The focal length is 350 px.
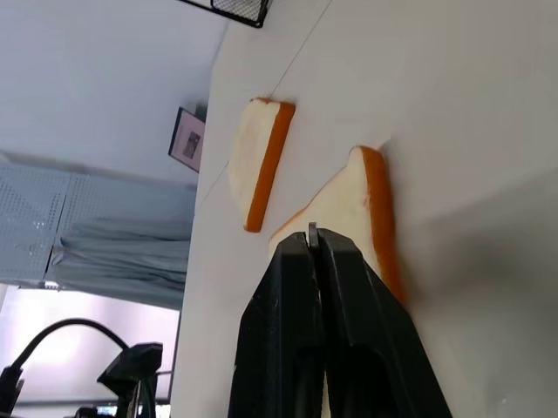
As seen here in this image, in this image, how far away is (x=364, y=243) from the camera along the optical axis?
135 mm

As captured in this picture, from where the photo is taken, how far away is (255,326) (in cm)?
6.5

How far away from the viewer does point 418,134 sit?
0.13 meters

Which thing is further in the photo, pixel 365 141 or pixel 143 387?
pixel 143 387

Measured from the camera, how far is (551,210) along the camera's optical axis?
0.08 meters

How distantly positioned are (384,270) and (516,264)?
46mm

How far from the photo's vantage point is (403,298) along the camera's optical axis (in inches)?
4.82

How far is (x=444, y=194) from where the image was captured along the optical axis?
0.11 m

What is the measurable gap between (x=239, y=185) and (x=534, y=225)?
28.0cm

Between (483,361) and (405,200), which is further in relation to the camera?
(405,200)

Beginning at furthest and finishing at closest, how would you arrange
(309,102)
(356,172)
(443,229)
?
(309,102) → (356,172) → (443,229)

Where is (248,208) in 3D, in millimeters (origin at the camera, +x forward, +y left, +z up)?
(299, 23, 1)

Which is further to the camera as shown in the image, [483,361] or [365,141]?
[365,141]

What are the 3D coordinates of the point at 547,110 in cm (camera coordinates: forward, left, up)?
(8.6, -6.9, 2.6)

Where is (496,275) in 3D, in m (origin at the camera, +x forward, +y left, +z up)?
(0.091, -0.059, -0.018)

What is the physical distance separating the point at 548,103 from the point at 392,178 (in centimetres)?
5.9

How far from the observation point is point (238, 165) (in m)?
0.36

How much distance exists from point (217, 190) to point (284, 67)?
0.860 feet

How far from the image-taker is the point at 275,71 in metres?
0.34

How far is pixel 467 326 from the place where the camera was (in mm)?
96

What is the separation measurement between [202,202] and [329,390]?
1.912 feet

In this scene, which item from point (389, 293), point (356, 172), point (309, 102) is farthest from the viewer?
point (309, 102)

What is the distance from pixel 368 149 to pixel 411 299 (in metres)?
0.07
